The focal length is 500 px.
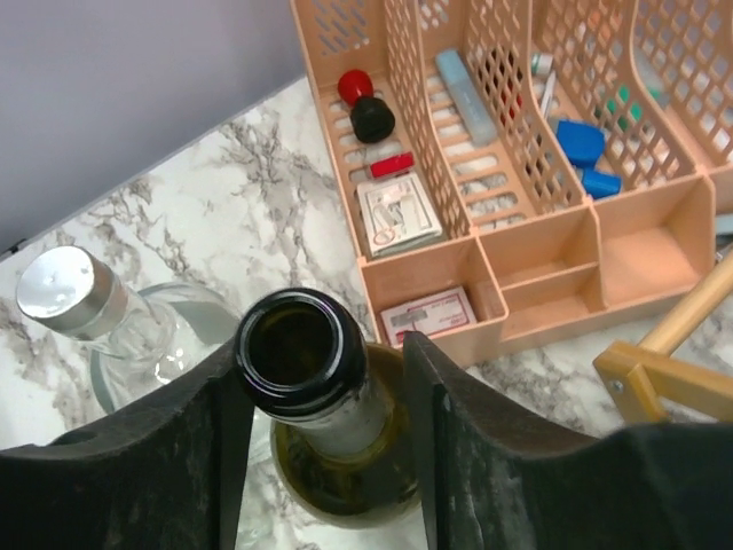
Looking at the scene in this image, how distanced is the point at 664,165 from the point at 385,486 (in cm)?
33.9

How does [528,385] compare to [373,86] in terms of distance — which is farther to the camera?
[373,86]

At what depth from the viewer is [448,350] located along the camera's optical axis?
338mm

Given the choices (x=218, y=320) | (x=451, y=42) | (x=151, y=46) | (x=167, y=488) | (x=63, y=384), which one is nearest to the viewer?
(x=167, y=488)

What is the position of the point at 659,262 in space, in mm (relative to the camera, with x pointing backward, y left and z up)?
(-383, -222, 9)

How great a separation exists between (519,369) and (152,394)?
1.094ft

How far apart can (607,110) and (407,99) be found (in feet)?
0.576

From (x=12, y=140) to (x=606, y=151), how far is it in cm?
55.1

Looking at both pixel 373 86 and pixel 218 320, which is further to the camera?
pixel 373 86

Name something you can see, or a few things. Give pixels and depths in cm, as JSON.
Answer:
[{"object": "silver cap", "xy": [76, 291], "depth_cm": 18.6}]

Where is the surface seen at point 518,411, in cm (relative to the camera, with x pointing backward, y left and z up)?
(-8.7, -2.6, -2.4)

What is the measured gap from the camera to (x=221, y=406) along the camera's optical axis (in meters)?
0.100

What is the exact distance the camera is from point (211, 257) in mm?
462

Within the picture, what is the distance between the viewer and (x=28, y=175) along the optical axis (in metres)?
0.491

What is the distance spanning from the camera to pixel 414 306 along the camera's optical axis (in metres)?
0.398

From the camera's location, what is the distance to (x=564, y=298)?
1.255ft

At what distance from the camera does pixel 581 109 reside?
1.560 feet

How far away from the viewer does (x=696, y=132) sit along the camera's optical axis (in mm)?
445
